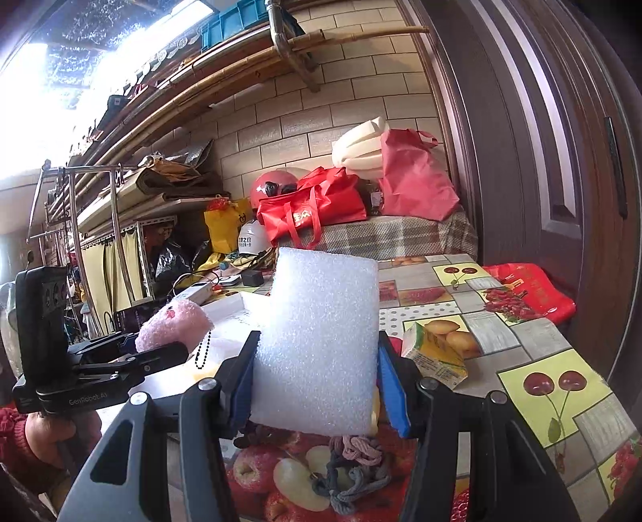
How much farther point [468, 338] is than point [369, 414] from the camera: 20cm.
Measured from the camera, point [273, 335] is 10cm away.
Along the camera's viewing axis, point [192, 150] is 117cm out.
The scene depth at point [333, 359] is 10cm.
Along the camera's viewing axis, point [261, 310] is 50cm out.
The z-distance from the camera to point [431, 392] is 7cm.
